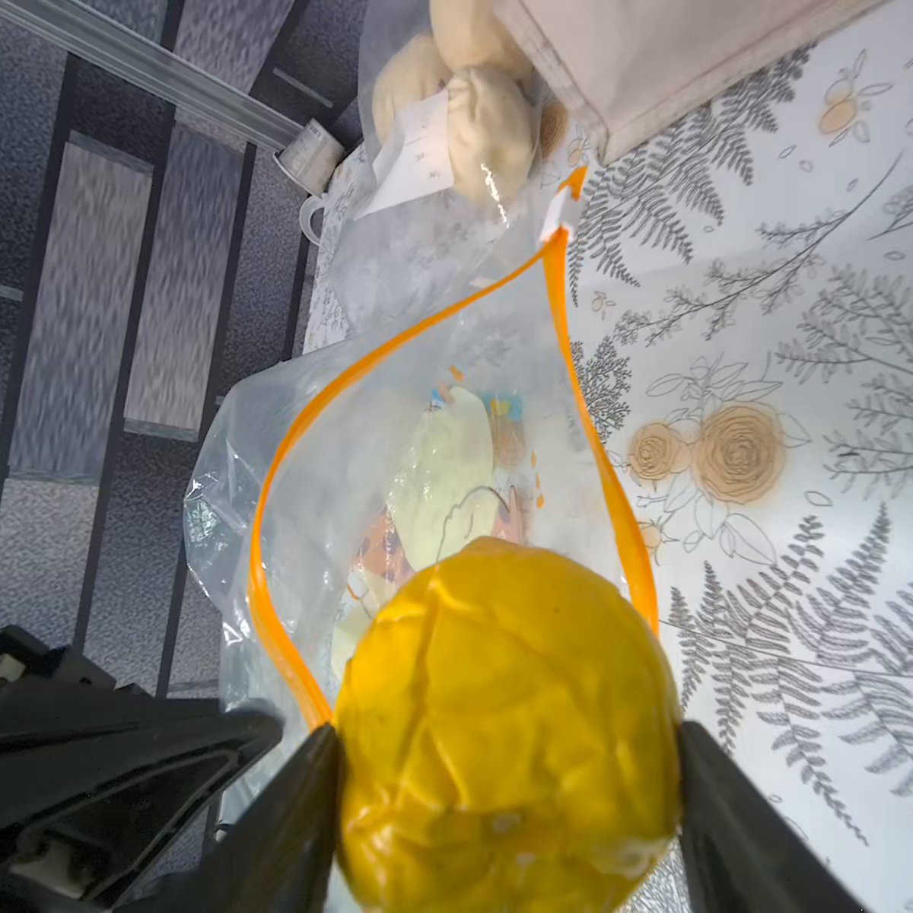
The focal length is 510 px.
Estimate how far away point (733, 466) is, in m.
0.216
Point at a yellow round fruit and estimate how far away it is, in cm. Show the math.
Pixel: (505, 708)
Edge pixels: (336, 725), (676, 725)
Span in the image = 676 - 336 = 340 px
Physical span ≈ 5.6 cm
Distance from the camera = focal length · physical span / span in the image = 510 · 5.6 / 340 = 8.4 cm
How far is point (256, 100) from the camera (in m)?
0.647
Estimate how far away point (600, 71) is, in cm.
25.7
